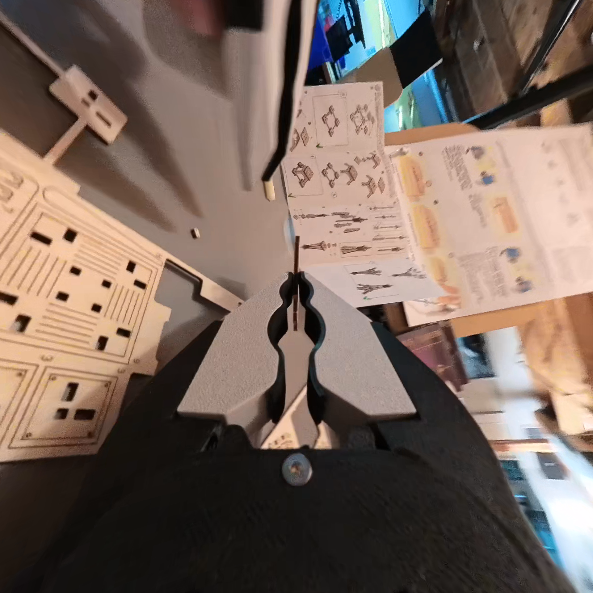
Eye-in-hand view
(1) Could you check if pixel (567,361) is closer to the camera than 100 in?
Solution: Nope
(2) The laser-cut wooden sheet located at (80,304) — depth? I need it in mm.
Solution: I'd estimate 93 mm.
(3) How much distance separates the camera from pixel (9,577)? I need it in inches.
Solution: 2.6 in or so.
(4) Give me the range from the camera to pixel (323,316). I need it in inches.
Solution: Roughly 3.8 in from the viewpoint.
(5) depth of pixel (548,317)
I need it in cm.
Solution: Maybe 436.2 cm.
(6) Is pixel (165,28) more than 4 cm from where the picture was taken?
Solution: Yep
